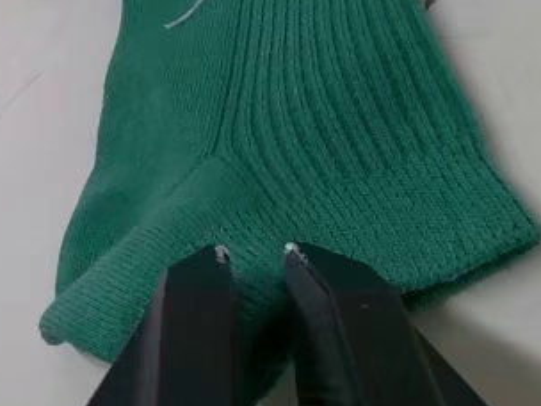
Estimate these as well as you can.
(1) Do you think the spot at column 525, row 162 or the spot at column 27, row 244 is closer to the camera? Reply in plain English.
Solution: Should be the spot at column 525, row 162.
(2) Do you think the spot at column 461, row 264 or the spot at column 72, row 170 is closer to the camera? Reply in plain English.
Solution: Should be the spot at column 461, row 264.
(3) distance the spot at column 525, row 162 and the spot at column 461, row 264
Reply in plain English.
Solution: Looks like 2.1 centimeters.
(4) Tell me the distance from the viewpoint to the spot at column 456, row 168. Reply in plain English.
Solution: I'd estimate 11.4 centimeters.
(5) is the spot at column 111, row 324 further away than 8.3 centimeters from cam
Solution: Yes
